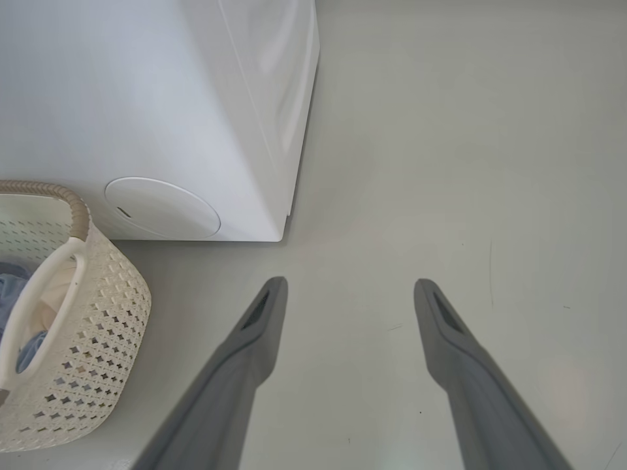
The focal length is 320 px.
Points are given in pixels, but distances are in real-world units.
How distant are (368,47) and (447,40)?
13.8 centimetres

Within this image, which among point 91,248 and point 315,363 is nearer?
point 91,248

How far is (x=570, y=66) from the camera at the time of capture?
45.1 cm

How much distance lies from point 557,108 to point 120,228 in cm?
57.9

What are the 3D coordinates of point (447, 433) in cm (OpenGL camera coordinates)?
(11.0, -16.3, -24.8)

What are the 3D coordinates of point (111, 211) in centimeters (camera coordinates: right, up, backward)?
(-19.9, 2.3, -32.9)

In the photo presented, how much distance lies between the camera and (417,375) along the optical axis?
27.5 cm

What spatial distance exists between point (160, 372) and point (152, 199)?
0.17 metres

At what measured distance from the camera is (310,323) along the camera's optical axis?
31.7 centimetres

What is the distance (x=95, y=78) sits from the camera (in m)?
0.20

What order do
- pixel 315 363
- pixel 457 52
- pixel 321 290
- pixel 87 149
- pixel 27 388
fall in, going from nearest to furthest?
pixel 27 388, pixel 87 149, pixel 315 363, pixel 321 290, pixel 457 52

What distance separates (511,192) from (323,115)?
27.9cm

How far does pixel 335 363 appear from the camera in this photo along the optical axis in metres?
0.29

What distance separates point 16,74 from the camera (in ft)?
0.66

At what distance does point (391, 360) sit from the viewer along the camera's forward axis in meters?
0.28

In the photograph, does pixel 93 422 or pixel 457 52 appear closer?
pixel 93 422

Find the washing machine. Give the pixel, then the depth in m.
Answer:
[117, 98], 0.210 m

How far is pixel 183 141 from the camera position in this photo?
238 millimetres
